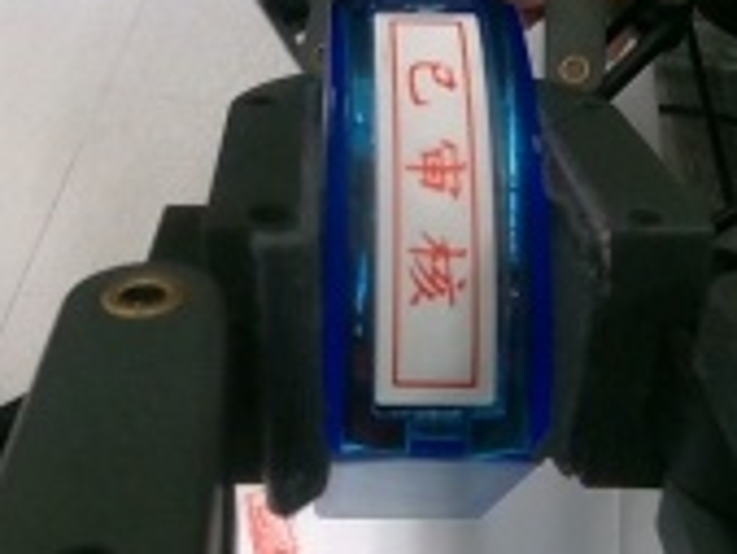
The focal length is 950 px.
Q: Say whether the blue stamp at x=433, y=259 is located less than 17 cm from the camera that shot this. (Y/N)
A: Y
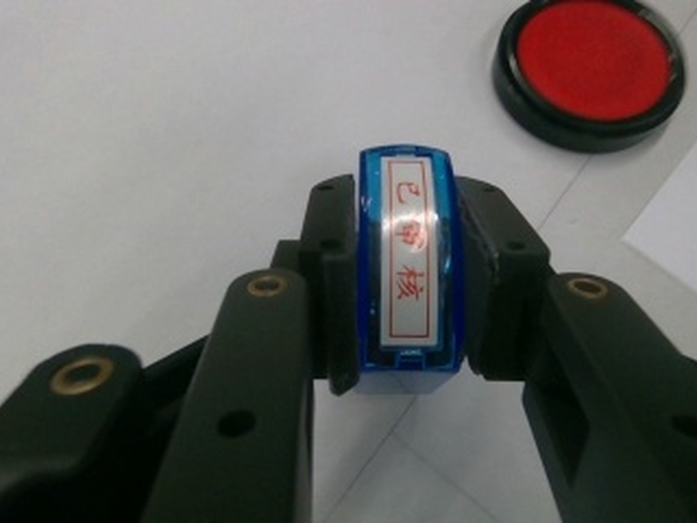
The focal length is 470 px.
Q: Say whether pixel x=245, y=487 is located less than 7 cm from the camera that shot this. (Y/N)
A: Y
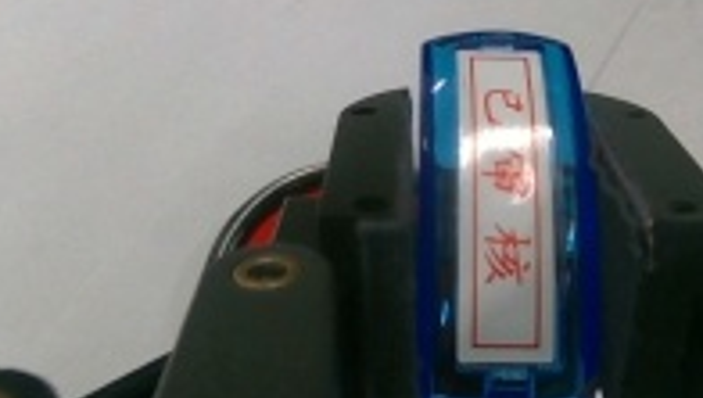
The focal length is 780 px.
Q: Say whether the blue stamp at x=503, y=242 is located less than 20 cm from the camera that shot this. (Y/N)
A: Y
